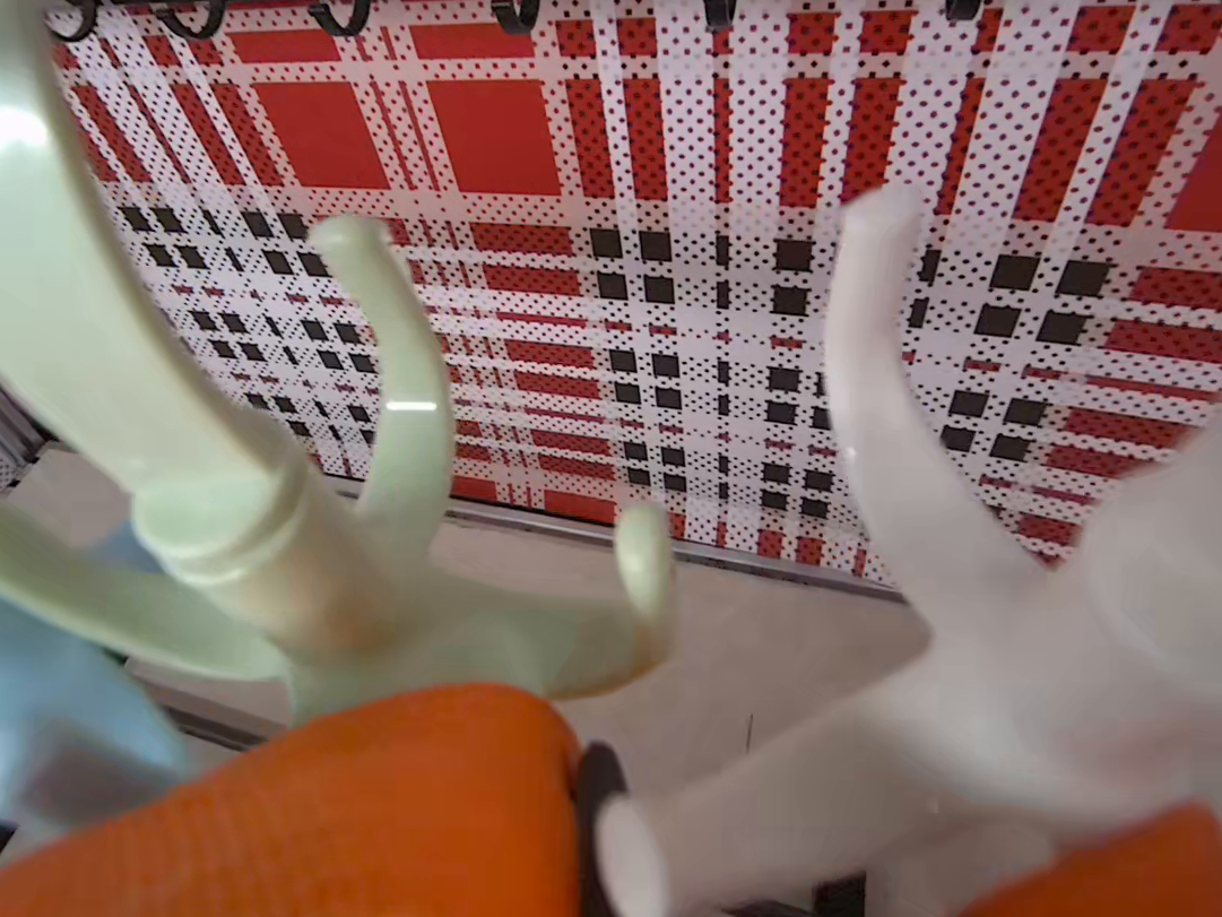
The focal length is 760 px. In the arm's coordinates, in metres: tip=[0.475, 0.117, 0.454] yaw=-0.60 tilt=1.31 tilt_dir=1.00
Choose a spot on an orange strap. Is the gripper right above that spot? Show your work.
Orange strap: at (468, 871)
Where the gripper would land: (552, 806)
Error right in the image ≈ -0.005 m
Error up in the image ≈ -0.014 m
Image right, in the arm's axes = (cos(yaw), sin(yaw)) = (cos(-0.60), sin(-0.60)) = (0.825, -0.565)
Image up, in the arm's axes = (-sin(yaw), cos(yaw)) = (0.565, 0.825)
Move = error right · image right + error up · image up = -0.005 · (0.825, -0.565) + (-0.014) · (0.565, 0.825) = (-0.012, -0.009) m
Goal = tip + move = (0.475, 0.117) + (-0.012, -0.009) = (0.463, 0.108) m
Distance to move = √((-0.012)² + (-0.009)²) = 0.015 m
Lined up (within 0.02 m)? 0.015 < 0.02, so yes
